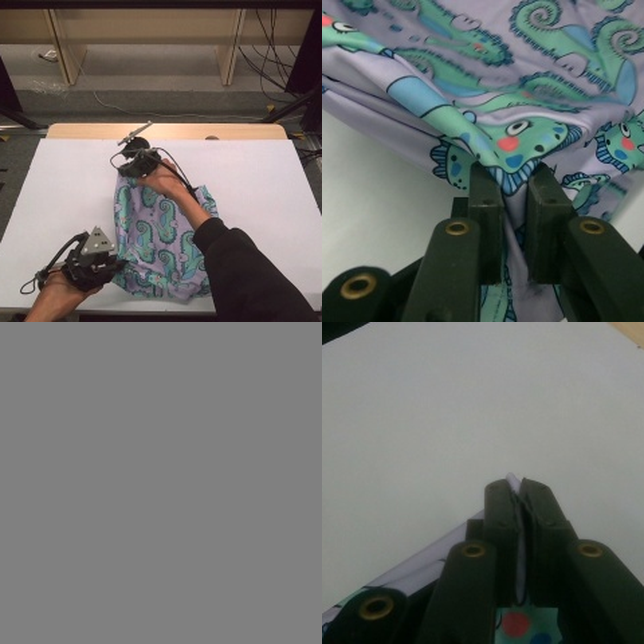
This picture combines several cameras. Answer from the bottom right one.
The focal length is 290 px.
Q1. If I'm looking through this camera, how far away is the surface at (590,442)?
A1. 21.9 centimeters, roughly.

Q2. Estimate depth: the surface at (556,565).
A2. Maybe 7.7 centimeters.

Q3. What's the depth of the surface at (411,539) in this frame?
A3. Maybe 20.0 centimeters.

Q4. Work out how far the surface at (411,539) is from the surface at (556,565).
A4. Roughly 14.2 centimeters in a straight line.

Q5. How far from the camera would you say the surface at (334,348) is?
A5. That's 29.3 centimeters.

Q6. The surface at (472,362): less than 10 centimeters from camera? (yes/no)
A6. No.

